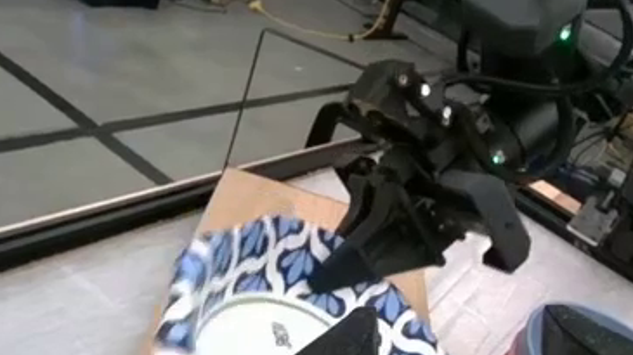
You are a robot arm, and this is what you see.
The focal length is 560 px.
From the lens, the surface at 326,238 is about 34.7 centimeters away.
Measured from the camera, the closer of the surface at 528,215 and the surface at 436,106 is the surface at 436,106.
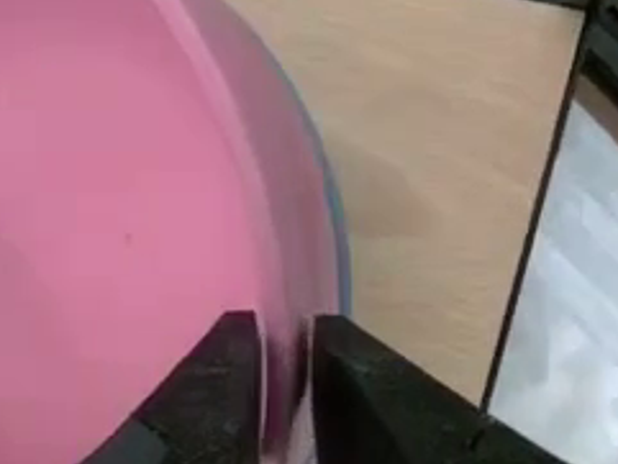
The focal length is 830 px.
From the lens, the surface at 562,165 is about 26.3 centimeters away.
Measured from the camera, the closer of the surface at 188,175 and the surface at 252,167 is the surface at 252,167.
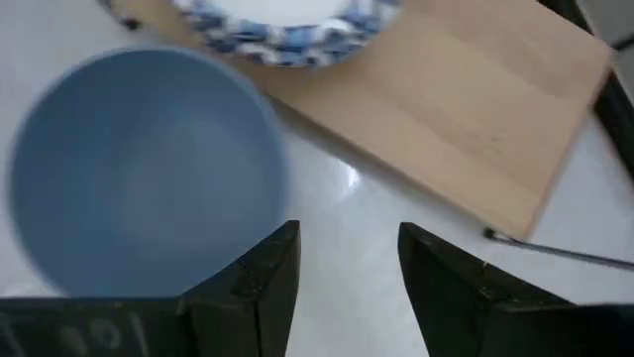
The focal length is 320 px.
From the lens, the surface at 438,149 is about 25.8 centimeters away.
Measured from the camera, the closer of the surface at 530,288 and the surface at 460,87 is the surface at 530,288.
